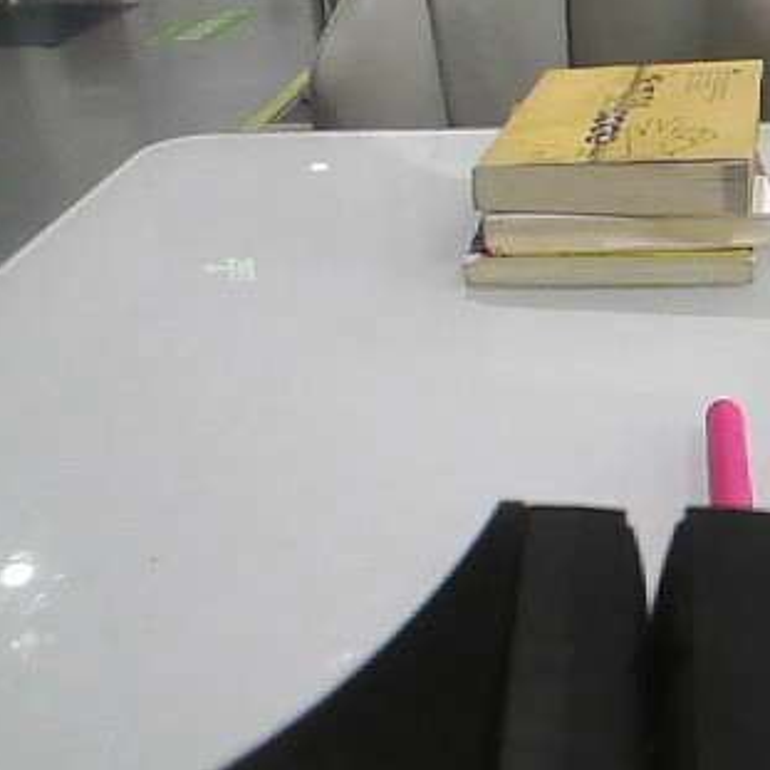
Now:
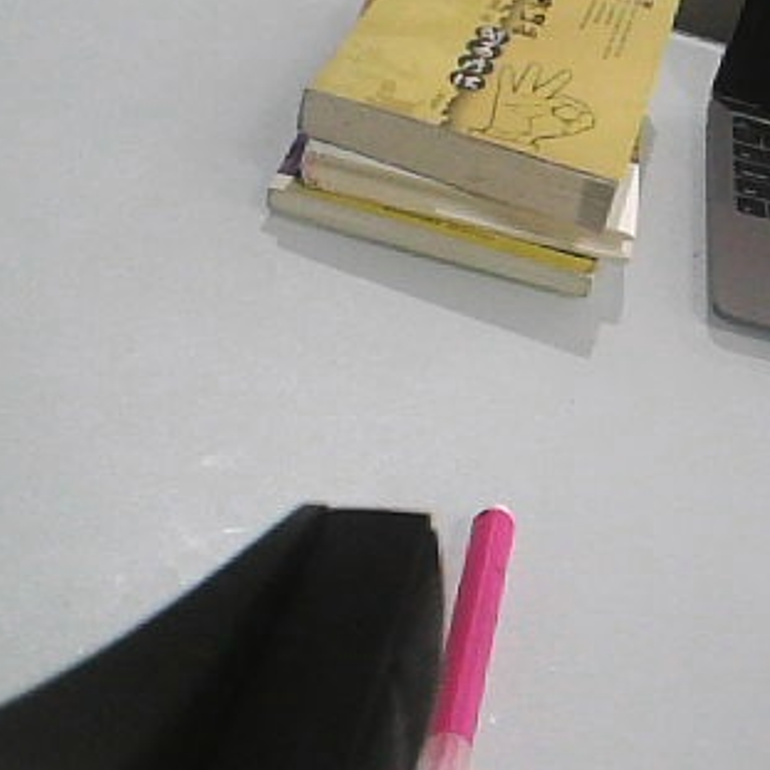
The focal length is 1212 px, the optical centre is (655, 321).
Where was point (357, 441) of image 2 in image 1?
[589, 402]
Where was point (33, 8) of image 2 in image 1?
[245, 219]
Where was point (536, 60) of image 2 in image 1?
[654, 116]
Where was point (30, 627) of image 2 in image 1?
[356, 551]
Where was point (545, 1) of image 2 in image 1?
[650, 88]
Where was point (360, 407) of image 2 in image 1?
[583, 381]
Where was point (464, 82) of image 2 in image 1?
[599, 139]
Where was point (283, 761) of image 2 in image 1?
on the gripper
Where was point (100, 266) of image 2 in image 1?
[343, 343]
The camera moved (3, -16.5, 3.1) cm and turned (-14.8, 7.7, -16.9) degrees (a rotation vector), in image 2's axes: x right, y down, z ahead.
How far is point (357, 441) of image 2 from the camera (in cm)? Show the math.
Match in image 1: (589, 402)
Lens distortion: small
Without the rotation = (589, 402) rotated by (14.8, -7.7, 16.9) degrees = (448, 40)
Disparity in y = 40 - 441 = -401 px
Pixels from centre = 40 - 321 = -281 px
Depth = (focal length * move down - pixels from centre * move ahead) / disparity = (1212 * (-16.5) - (-281) * 3.1) / (-401) = (-19998 - (-871.1)) / (-401) = -19126.9 / (-401) = 47.7 cm
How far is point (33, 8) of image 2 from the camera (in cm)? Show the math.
Match in image 1: (245, 219)
Lens distortion: small
Without the rotation = (245, 219) rotated by (14.8, -7.7, 16.9) degrees = (121, -283)
Disparity in y = -283 - 8 = -291 px
Pixels from centre = -283 - 321 = -604 px
Depth = (focal length * move down - pixels from centre * move ahead) / disparity = (1212 * (-16.5) - (-604) * 3.1) / (-291) = (-19998 - (-1872.4)) / (-291) = -18125.6 / (-291) = 62.3 cm
